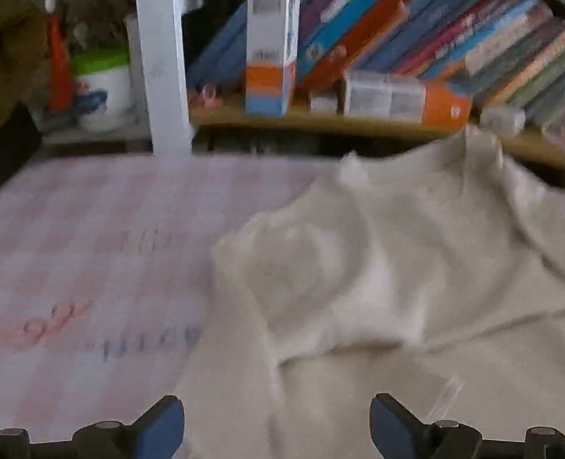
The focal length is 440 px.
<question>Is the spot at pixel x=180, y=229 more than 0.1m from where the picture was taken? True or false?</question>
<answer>True</answer>
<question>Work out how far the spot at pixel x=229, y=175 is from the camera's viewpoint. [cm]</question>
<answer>Approx. 36.1cm</answer>
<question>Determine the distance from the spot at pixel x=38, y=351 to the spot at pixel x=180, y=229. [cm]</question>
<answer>Approx. 12.9cm</answer>
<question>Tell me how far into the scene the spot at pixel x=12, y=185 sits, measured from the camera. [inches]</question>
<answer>Approx. 13.7in</answer>
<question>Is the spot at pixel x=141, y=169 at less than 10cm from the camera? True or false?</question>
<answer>False</answer>
